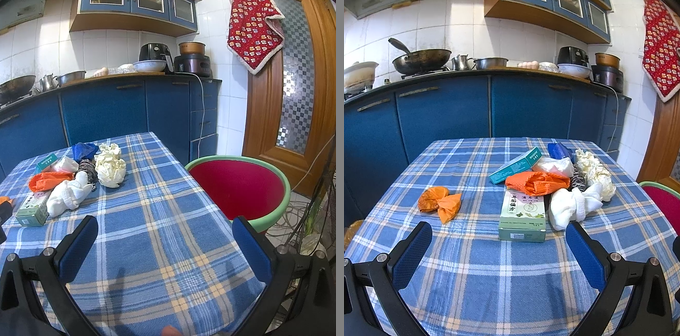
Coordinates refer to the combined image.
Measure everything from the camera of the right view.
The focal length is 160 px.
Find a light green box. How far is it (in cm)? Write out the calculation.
Pixel: (522, 217)
Edge pixels: (500, 214), (545, 217)
Apparent size = √((545 − 500)² + (217 − 214)²) = 45 px
Physical size ≈ 5.6 cm
Depth = focal length × physical size / apparent size = 160 × 5.6 / 45 = 19.9 cm
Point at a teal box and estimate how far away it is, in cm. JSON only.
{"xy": [515, 165], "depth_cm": 24.9}
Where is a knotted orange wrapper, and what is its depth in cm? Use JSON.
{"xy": [439, 203], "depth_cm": 23.0}
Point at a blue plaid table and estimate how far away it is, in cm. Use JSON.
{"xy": [478, 271], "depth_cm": 15.3}
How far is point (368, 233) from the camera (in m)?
0.180
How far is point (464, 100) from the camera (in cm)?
57.0
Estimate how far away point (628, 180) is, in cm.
28.8
